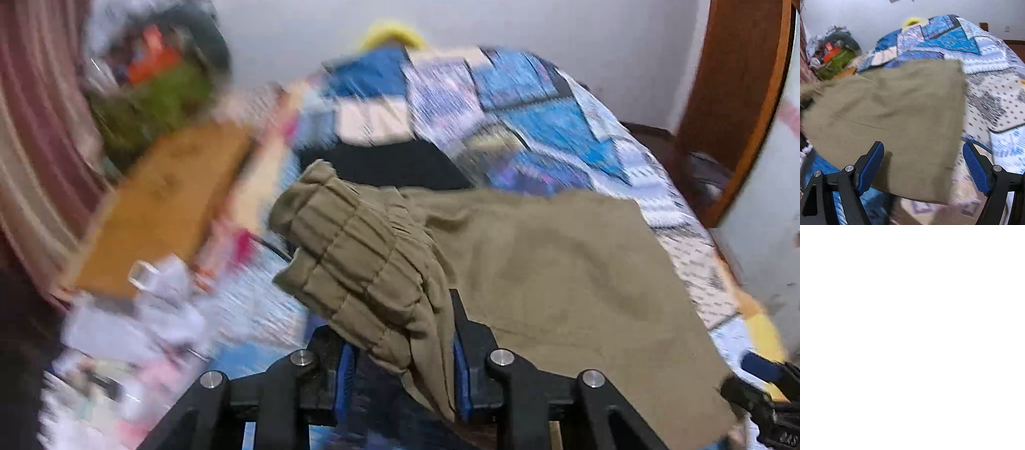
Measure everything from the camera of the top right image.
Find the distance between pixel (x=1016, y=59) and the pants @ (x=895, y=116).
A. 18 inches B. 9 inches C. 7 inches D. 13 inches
A
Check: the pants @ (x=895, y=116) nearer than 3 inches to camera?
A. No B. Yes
A
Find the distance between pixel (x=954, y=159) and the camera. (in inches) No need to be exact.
5 inches
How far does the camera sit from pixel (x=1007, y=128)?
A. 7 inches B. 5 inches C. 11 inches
A
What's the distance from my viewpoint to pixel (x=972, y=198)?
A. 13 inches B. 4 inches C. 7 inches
B
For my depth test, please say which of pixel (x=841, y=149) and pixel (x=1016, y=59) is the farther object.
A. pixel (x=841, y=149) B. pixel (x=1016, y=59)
B
